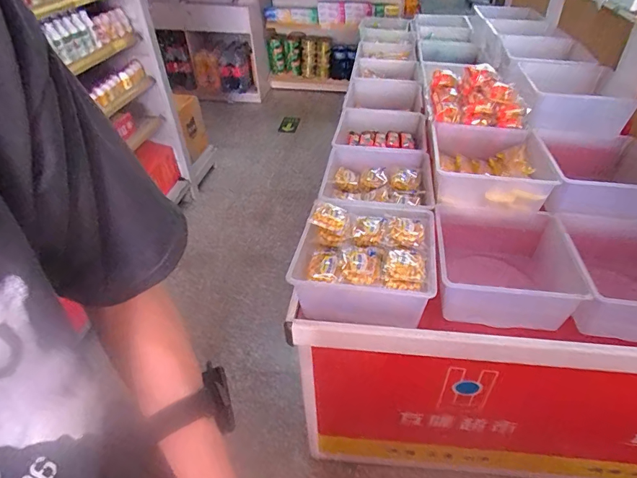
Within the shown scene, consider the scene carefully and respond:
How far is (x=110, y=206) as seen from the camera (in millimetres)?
326

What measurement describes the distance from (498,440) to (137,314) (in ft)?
3.606

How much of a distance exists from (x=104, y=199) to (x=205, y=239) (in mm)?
1934

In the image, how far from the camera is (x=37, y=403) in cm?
29.0

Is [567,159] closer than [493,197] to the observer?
No

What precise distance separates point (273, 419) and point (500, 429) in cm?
77.4

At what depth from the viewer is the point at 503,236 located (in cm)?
101.0

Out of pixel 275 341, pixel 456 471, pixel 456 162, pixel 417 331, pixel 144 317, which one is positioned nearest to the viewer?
pixel 144 317

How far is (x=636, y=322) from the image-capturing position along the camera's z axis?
790 millimetres

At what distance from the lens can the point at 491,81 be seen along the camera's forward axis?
3.664ft

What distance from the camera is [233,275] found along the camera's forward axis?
6.639 feet

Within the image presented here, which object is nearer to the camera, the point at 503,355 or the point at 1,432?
the point at 1,432

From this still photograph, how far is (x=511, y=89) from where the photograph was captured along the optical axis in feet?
3.622

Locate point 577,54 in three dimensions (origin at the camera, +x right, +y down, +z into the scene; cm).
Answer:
(97.2, -69.2, 141.9)

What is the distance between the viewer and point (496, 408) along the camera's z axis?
1.004 metres

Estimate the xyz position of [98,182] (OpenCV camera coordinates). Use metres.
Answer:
(-0.157, -0.041, 0.309)

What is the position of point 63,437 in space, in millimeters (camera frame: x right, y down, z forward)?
(-183, 143, 312)

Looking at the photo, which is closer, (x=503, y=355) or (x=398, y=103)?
(x=503, y=355)

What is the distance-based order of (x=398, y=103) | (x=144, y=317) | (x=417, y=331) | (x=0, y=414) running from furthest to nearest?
(x=398, y=103)
(x=417, y=331)
(x=144, y=317)
(x=0, y=414)

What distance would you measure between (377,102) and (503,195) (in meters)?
0.792

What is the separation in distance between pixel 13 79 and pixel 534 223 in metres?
1.011

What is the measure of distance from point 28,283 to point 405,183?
3.277ft

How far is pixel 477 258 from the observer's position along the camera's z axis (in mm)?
1046
